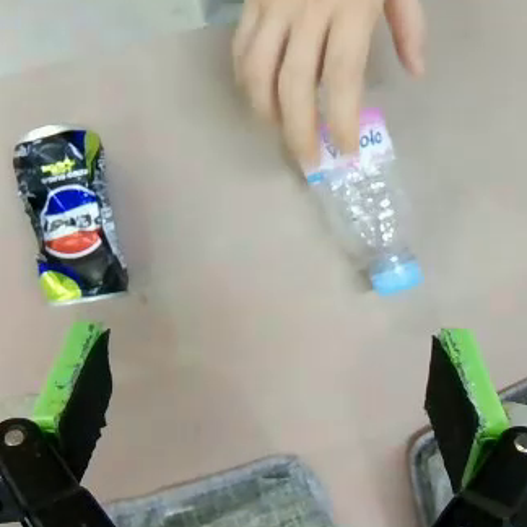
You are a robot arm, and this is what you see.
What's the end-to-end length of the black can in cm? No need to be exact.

I'd say 11 centimetres.

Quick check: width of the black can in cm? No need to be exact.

Around 5 centimetres across.

